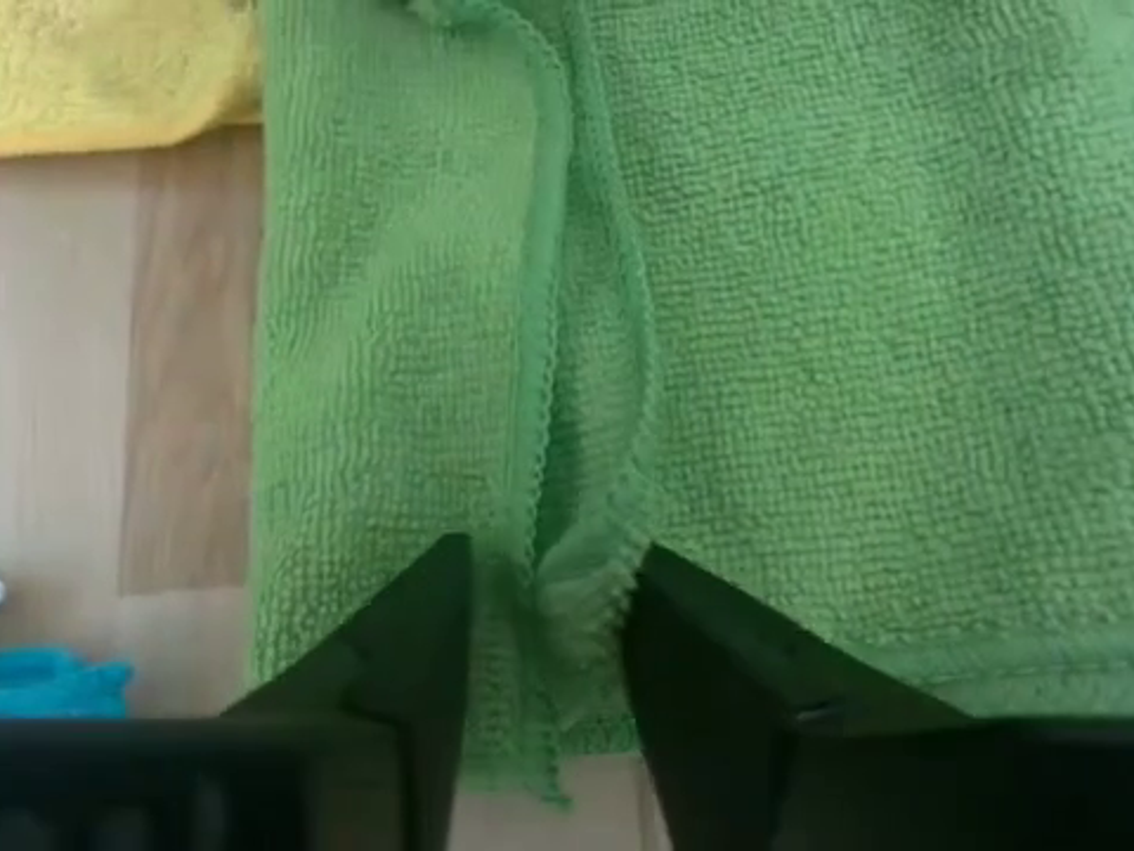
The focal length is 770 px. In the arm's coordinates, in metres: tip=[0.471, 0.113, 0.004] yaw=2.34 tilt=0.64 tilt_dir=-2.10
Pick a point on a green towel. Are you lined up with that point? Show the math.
Green towel: pixel (740, 280)
Spot straight below the gripper: (538, 559)
Gap right in the picture ~ 0.033 m
Gap up in the picture ~ 0.044 m
Picture right, in the arm's axes = (cos(yaw), sin(yaw)) = (cos(2.34), sin(2.34)) = (-0.696, 0.718)
Picture up, in the arm's axes = (-sin(yaw), cos(yaw)) = (-0.718, -0.696)
Move = gap right * picture right + gap up * picture up = 0.033 * (-0.696, 0.718) + 0.044 * (-0.718, -0.696) = (-0.055, -0.007) m
Target = tip + move = (0.471, 0.113) + (-0.055, -0.007) = (0.416, 0.106) m
Distance to move = sqrt((-0.055)**2 + (-0.007)**2) = 0.055 m
Lined up (within 0.02 m)? 0.055 >= 0.02, so no
